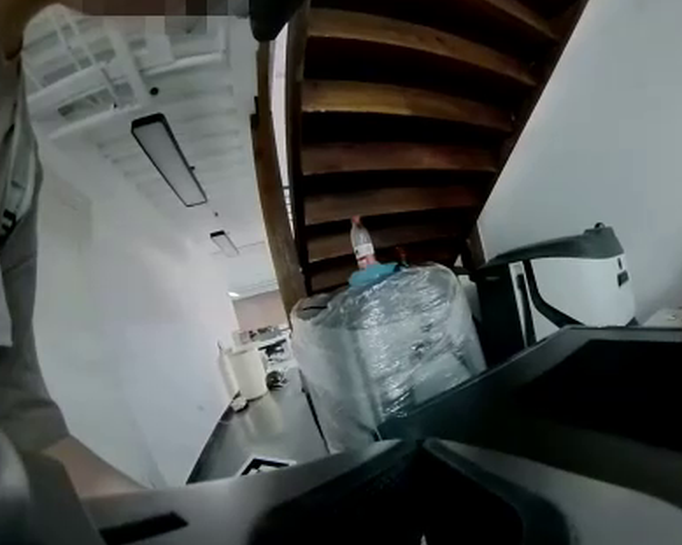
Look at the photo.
Is point column 325, row 160 nearer to the point the photo was taken from than point column 220, row 361?
yes
Give me the range from the camera to point column 318, row 216.
1.43 metres
Pick the farther one: point column 504, row 235 or point column 661, row 258.
point column 504, row 235
